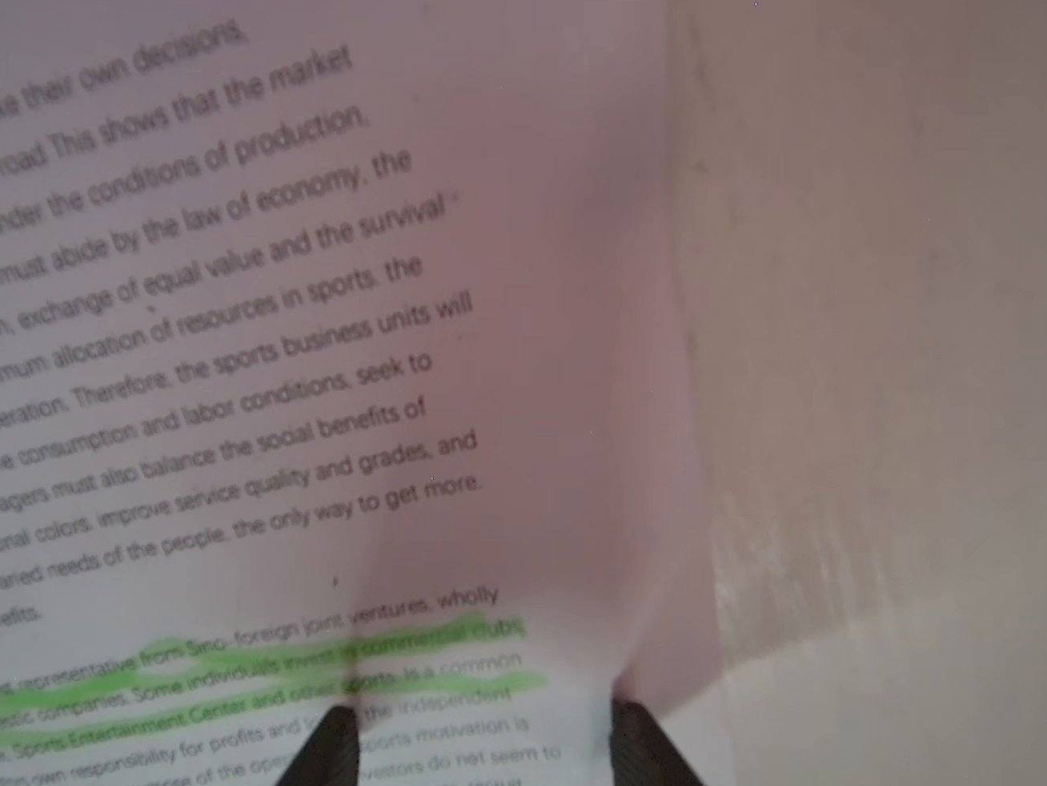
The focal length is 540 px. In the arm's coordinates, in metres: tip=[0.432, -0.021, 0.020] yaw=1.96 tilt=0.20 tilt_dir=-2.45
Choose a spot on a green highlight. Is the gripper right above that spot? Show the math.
Green highlight: pixel (171, 681)
Going straight down, the gripper lands at: (474, 706)
Offset right in the picture ≈ -0.057 m
Offset up in the picture ≈ 0.004 m
Picture right, in the arm's axes = (cos(yaw), sin(yaw)) = (cos(1.96), sin(1.96)) = (-0.379, 0.925)
Picture up, in the arm's axes = (-sin(yaw), cos(yaw)) = (-0.925, -0.379)
Move = offset right × picture right + offset up × picture up = -0.057 × (-0.379, 0.925) + 0.004 × (-0.925, -0.379) = (0.018, -0.054) m
Target = tip + move = (0.432, -0.021) + (0.018, -0.054) = (0.450, -0.075) m
Distance to move = √(0.018² + (-0.054)²) = 0.057 m
Lined up (within 0.02 m)? 0.057 ≥ 0.02, so no
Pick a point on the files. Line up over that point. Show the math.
Files: pixel (155, 324)
Going straight down, the gripper lands at: (474, 706)
Offset right in the picture ≈ -0.047 m
Offset up in the picture ≈ 0.066 m
Picture right, in the arm's axes = (cos(yaw), sin(yaw)) = (cos(1.96), sin(1.96)) = (-0.379, 0.925)
Picture up, in the arm's axes = (-sin(yaw), cos(yaw)) = (-0.925, -0.379)
Move = offset right × picture right + offset up × picture up = -0.047 × (-0.379, 0.925) + 0.066 × (-0.925, -0.379) = (-0.043, -0.068) m
Target = tip + move = (0.432, -0.021) + (-0.043, -0.068) = (0.389, -0.089) m
Distance to move = √((-0.043)² + (-0.068)²) = 0.080 m
Lined up already (within 0.02 m)? 0.080 ≥ 0.02, so no
